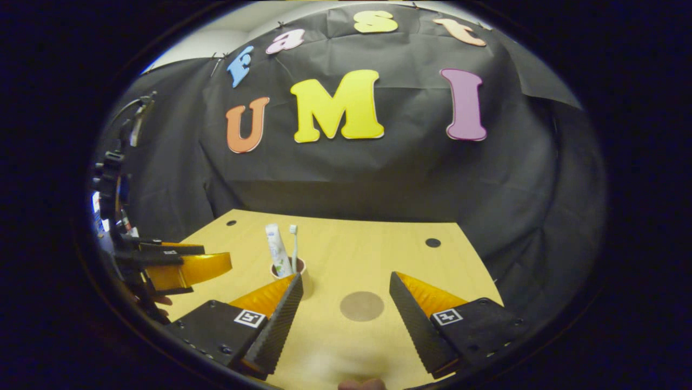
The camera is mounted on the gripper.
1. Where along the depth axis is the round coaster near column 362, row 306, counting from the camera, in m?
approx. 0.307 metres
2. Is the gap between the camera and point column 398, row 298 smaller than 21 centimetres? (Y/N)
Y
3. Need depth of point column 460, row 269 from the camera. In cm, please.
approx. 37.1 centimetres
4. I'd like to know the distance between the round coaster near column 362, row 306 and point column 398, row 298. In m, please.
approx. 0.262 metres
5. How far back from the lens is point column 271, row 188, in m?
approx. 0.706 metres
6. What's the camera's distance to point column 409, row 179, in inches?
approx. 22.5 inches
